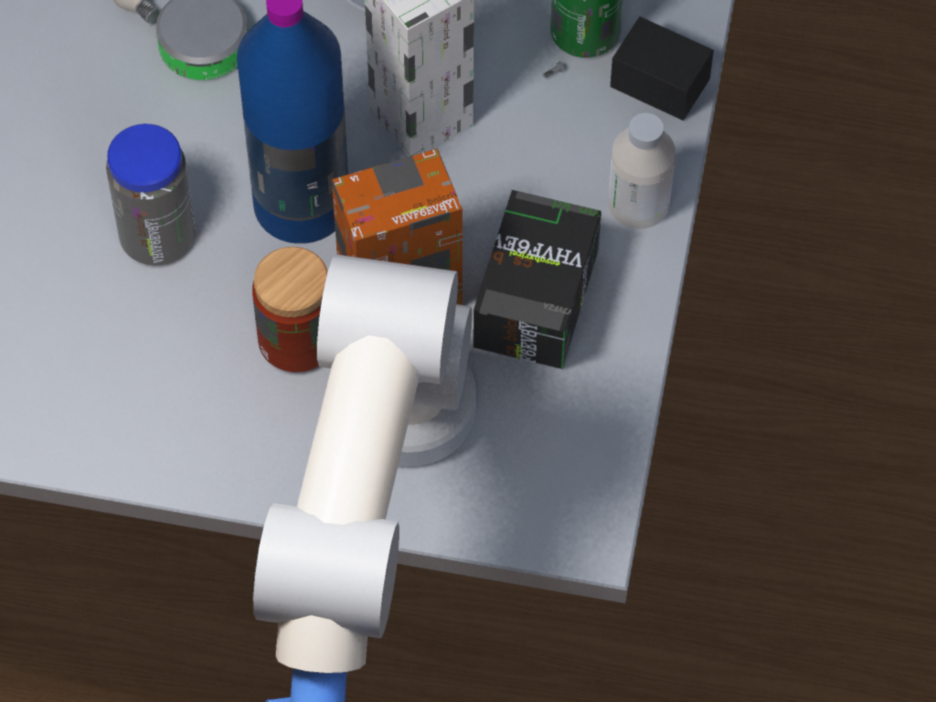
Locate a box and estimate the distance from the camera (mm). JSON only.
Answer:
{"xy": [661, 68], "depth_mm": 2746}

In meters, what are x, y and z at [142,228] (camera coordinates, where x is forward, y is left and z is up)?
(2.637, 0.286, 0.108)

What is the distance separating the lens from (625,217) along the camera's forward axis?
270.8 cm

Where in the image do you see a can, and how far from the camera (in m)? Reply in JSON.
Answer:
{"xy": [200, 37], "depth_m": 2.778}

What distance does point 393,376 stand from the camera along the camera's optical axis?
7.519ft

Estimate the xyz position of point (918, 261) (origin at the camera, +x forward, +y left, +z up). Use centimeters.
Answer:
(360.7, -54.1, 10.7)

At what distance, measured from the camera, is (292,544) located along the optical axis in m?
2.232

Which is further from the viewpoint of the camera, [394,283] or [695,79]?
[695,79]

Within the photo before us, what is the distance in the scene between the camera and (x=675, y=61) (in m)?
2.750

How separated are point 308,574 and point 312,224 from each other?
0.536 meters

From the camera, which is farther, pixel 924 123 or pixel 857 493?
pixel 924 123

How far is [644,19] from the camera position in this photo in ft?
9.097

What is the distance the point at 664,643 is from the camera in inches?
132.38

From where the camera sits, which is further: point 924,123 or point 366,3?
point 924,123

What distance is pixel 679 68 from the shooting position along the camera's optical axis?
274.6 cm

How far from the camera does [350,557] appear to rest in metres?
2.227

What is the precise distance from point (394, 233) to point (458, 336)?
0.108 metres

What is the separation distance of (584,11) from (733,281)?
907 millimetres

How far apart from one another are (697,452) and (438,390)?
3.362 feet
